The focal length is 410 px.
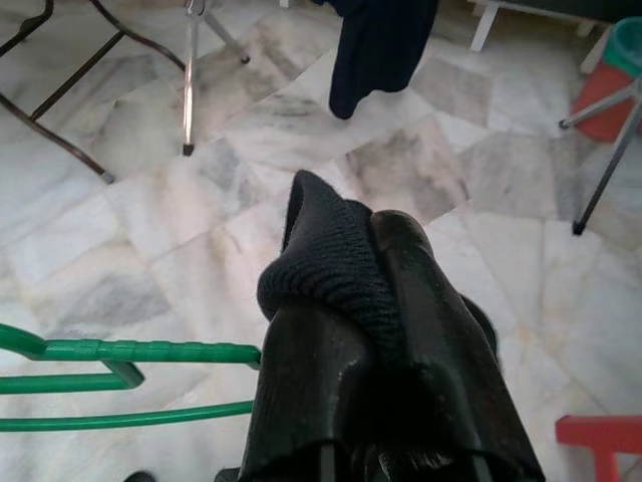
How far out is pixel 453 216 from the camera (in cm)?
106.9

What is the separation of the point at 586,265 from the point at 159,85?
51.67 inches

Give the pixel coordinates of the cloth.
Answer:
[331,257]

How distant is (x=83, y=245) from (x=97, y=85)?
1.909 feet

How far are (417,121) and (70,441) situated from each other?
3.839 feet

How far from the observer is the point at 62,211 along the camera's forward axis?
103.0 centimetres

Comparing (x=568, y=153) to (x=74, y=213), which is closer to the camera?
(x=74, y=213)

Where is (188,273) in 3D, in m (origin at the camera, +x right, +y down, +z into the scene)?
(-0.314, 0.084, 0.952)

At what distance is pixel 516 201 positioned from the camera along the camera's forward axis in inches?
43.54

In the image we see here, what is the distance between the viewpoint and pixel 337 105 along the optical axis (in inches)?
43.78

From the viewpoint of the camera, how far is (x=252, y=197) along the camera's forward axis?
3.506 feet

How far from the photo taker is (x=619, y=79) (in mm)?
1089

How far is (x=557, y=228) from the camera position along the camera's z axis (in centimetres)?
106.6

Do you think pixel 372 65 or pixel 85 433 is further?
pixel 372 65

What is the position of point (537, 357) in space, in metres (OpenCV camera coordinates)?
(0.470, 0.264, 0.893)

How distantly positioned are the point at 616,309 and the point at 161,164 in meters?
1.200

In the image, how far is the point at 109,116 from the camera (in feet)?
3.924

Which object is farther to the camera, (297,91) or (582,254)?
(297,91)
